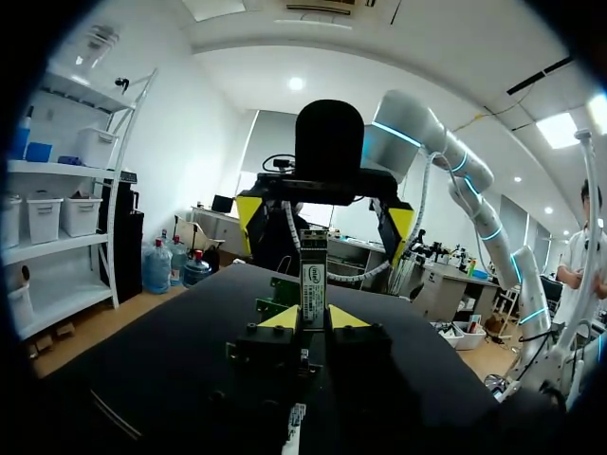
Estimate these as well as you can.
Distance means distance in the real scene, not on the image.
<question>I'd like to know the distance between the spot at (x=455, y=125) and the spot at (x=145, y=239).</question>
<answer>393 centimeters</answer>
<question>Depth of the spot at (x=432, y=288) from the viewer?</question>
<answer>170 centimeters</answer>
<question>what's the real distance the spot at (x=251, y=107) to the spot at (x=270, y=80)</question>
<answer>109 centimeters</answer>
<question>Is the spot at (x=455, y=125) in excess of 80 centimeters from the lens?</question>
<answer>yes</answer>
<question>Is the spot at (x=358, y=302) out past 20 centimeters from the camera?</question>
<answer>yes</answer>
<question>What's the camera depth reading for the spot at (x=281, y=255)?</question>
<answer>187 centimeters</answer>
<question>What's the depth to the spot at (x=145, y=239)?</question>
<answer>165 centimeters</answer>
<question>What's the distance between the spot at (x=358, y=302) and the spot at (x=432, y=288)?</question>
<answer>157 centimeters</answer>
